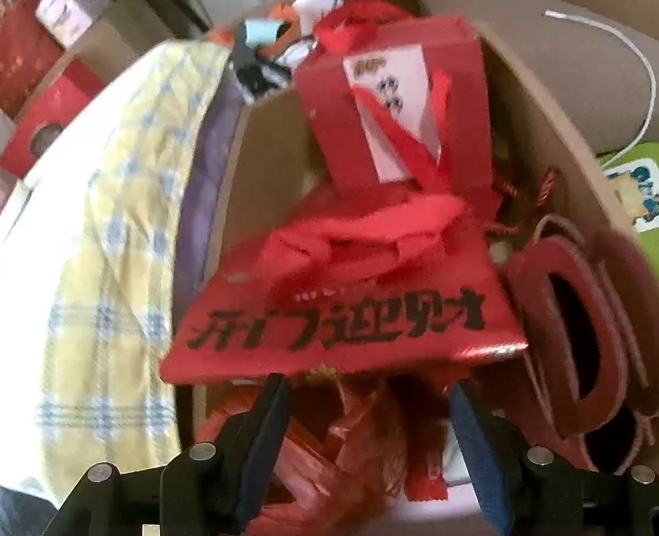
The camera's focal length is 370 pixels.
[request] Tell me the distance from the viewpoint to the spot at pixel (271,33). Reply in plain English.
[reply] Its depth is about 55.5 centimetres.
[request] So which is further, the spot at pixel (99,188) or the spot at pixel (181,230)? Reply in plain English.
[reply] The spot at pixel (181,230).
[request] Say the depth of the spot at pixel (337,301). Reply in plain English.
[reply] Its depth is about 15.8 centimetres.
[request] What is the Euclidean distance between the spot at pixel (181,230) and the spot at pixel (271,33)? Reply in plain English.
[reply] 51.9 centimetres or so.
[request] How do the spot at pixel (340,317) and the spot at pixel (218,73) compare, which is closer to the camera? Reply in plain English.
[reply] The spot at pixel (340,317), by the look of it.
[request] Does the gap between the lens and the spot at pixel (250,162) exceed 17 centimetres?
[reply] yep
